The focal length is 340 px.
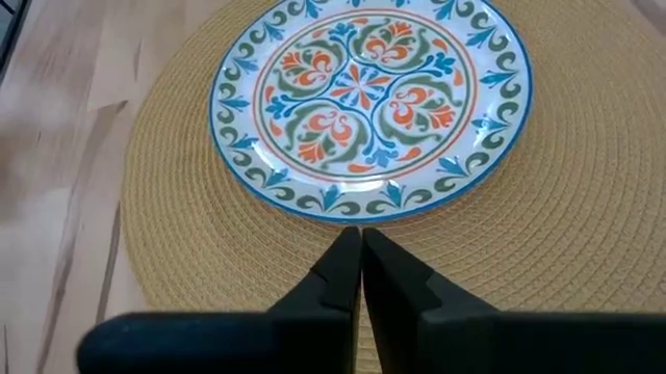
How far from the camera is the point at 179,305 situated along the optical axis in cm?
19.5

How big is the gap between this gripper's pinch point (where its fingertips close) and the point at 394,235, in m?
0.087

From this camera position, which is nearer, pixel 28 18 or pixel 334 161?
pixel 334 161

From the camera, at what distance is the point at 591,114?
0.665 ft

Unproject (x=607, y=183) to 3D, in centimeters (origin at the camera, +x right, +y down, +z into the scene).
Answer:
(15.0, -0.2, 18.4)

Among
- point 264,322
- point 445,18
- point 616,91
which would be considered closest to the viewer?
point 264,322

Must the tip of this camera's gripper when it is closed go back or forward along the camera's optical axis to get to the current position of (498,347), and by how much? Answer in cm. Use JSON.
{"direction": "back", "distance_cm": 7.4}

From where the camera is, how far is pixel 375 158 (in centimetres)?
21.1

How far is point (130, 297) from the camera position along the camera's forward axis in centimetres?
20.3

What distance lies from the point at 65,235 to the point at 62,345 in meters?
0.074

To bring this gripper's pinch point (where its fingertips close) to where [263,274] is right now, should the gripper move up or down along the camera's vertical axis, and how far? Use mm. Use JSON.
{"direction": "down", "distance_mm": 32}

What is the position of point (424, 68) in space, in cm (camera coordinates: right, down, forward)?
(6.3, -8.4, 23.6)

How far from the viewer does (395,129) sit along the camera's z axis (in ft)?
0.716

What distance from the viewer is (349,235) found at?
0.316 ft

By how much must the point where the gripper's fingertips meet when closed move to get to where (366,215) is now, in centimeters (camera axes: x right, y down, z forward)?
(0.8, -0.3, 7.9)

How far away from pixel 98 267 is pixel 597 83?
1.111 feet

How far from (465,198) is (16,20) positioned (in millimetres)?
495

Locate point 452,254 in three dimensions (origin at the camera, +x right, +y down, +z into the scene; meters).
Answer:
(0.064, 0.036, 0.182)

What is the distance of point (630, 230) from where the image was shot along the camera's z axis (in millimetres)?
172

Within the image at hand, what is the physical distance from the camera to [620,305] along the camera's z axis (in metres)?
0.159

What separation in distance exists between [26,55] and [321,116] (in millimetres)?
328

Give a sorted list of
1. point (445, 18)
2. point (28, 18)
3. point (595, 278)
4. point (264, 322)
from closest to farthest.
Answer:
point (264, 322), point (595, 278), point (445, 18), point (28, 18)

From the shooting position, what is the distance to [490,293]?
170 millimetres

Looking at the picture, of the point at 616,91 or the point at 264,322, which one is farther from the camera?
the point at 616,91

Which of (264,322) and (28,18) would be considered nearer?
(264,322)

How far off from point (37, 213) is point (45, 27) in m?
0.233

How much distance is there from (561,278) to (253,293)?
0.529ft
